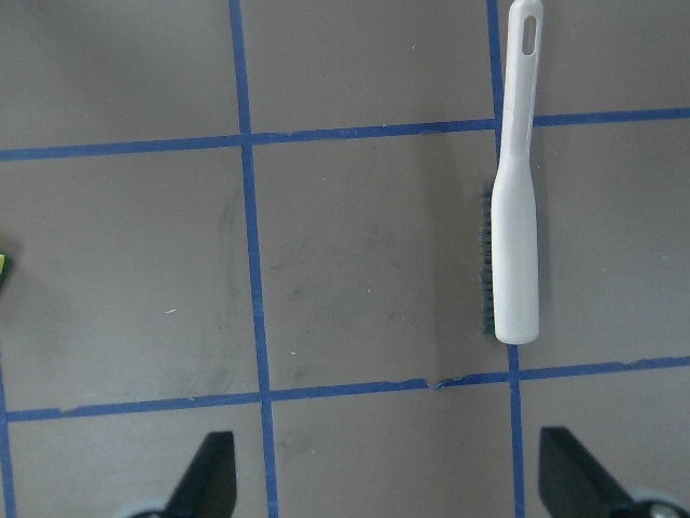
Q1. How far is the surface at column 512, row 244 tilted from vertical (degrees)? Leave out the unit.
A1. 85

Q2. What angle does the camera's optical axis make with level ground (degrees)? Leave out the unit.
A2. 86

